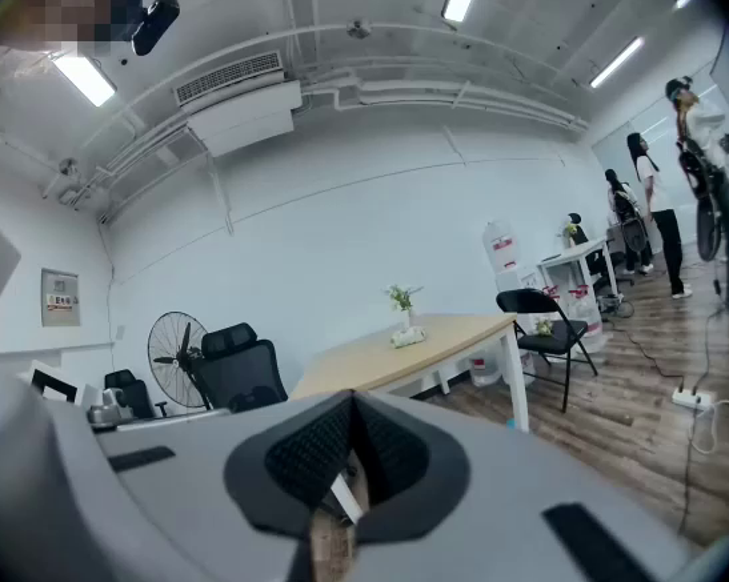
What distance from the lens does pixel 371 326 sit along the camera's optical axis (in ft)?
5.389

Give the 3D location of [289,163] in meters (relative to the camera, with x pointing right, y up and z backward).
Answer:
(-0.736, 1.278, -1.741)

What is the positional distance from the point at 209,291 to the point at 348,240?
1.330 m

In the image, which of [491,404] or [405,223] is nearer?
[491,404]

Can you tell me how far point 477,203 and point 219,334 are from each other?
2.563 meters

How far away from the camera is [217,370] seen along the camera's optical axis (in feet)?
3.328

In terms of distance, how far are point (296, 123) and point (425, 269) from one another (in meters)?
2.133

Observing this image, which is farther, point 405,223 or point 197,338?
point 405,223

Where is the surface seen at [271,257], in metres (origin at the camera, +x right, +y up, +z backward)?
(-0.800, 0.289, -1.623)

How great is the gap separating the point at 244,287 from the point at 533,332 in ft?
7.393

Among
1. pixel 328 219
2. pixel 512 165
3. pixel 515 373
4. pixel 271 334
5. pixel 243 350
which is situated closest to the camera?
pixel 515 373

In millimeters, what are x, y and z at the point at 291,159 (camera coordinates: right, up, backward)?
(-730, 1331, -1748)

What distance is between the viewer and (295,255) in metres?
1.646

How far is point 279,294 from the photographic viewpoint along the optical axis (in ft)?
5.236

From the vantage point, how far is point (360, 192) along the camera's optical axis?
5.811ft

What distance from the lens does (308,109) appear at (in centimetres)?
173.8

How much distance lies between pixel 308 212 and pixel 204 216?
3.498 ft

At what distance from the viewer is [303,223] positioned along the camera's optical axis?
1685 mm

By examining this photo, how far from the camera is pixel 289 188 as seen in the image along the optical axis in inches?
67.42

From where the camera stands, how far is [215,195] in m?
1.618

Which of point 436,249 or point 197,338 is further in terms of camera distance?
point 436,249

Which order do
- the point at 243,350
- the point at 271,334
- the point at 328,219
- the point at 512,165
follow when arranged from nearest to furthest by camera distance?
the point at 243,350, the point at 271,334, the point at 328,219, the point at 512,165

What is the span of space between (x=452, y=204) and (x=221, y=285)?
231.5cm
